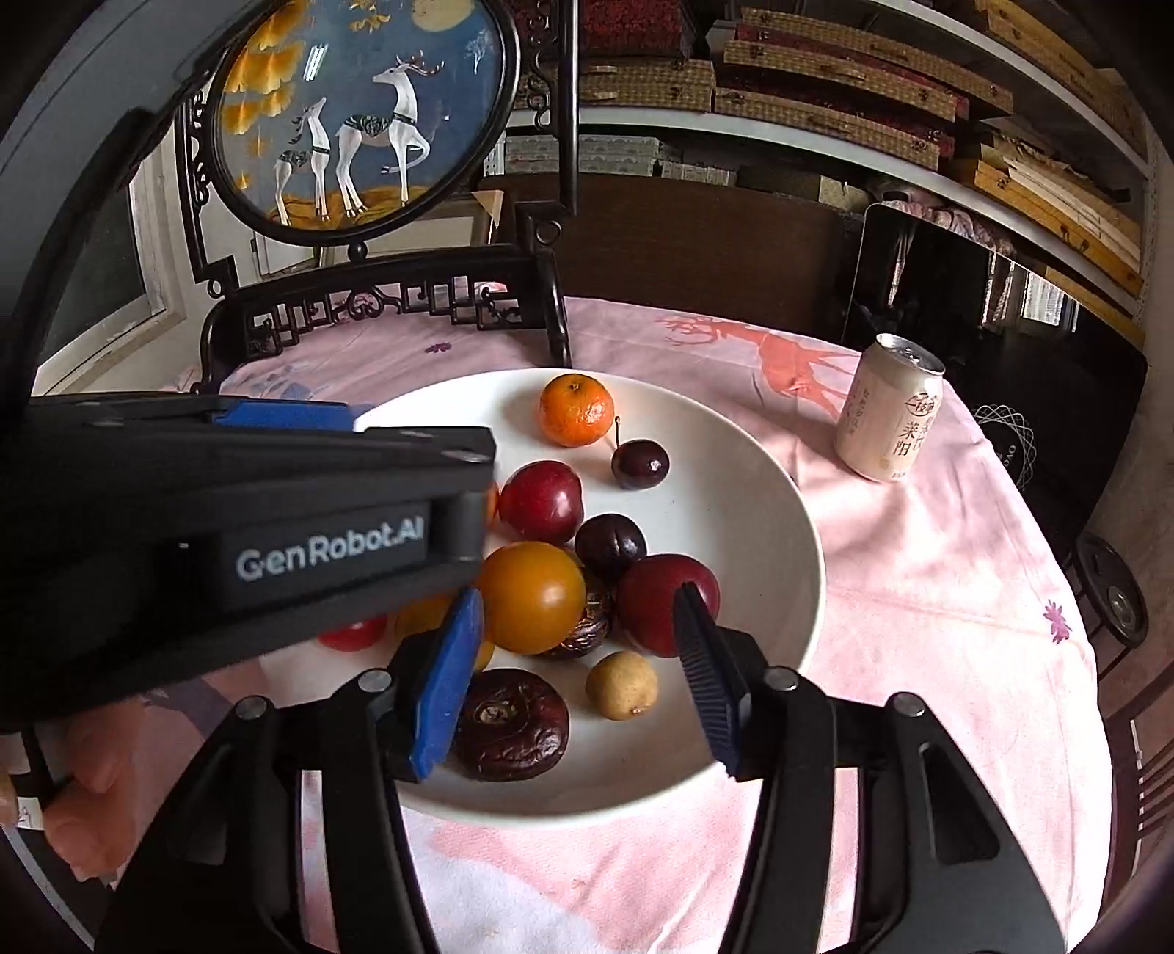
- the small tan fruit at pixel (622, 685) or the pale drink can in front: the small tan fruit
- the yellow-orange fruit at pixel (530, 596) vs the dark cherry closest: the yellow-orange fruit
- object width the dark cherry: 3.1 cm
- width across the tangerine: 4.4 cm
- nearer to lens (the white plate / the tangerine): the white plate
